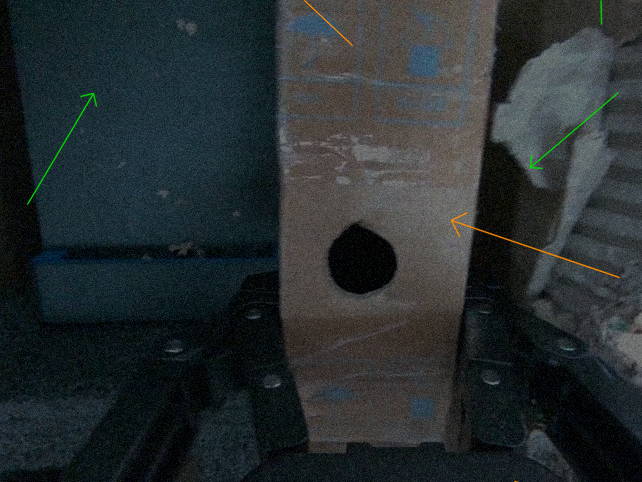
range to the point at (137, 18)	202 millimeters.
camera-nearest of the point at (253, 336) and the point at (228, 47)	The point at (253, 336).
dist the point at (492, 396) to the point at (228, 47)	189 millimeters.
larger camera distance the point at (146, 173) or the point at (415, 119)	The point at (146, 173).
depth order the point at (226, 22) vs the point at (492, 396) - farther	The point at (226, 22).
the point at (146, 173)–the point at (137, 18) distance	70 millimeters.
